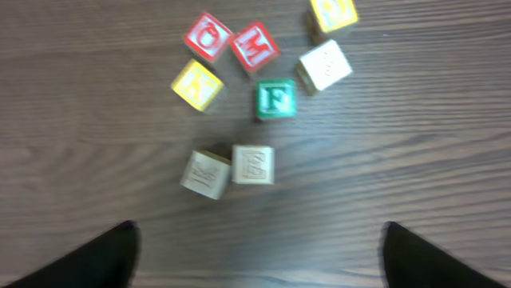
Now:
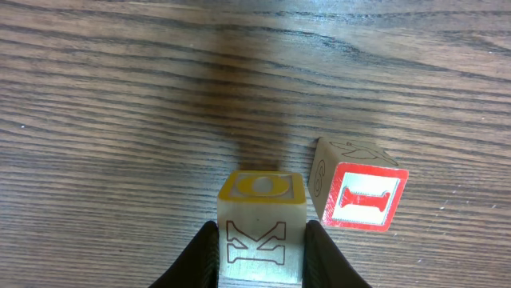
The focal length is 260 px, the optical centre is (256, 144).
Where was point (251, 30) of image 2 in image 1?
[231, 277]
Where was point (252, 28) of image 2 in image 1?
[231, 276]
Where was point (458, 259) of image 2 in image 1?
out of view
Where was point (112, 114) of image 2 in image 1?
out of view
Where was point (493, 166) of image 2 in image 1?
out of view
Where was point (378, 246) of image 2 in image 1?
out of view
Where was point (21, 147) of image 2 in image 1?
out of view
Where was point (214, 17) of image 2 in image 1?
[213, 273]
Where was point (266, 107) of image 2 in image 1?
out of view
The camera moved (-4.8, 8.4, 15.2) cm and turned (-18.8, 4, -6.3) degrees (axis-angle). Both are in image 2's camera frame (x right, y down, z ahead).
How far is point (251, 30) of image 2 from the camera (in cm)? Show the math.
Same point in image 1: (231, 277)
Lens distortion: small
Without the rotation = (231, 277) rotated by (18.8, -4, 6.3) degrees = (207, 179)
Parallax in y = 179 - 30 = 149 px
Pixels from centre = 179 - 144 = 35 px
Depth = (focal length * move down - pixels from centre * move ahead) / parallax = (260 * 8.4 - 35 * 15.2) / 149 = (2184 - 532) / 149 = 1652 / 149 = 11.1 cm
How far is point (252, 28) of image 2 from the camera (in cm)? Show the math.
Same point in image 1: (231, 276)
Lens distortion: small
Without the rotation = (231, 276) rotated by (18.8, -4, 6.3) degrees = (207, 178)
Parallax in y = 178 - 28 = 150 px
Pixels from centre = 178 - 144 = 34 px
Depth = (focal length * move down - pixels from centre * move ahead) / parallax = (260 * 8.4 - 34 * 15.2) / 150 = (2184 - 516.8) / 150 = 1667.2 / 150 = 11.1 cm
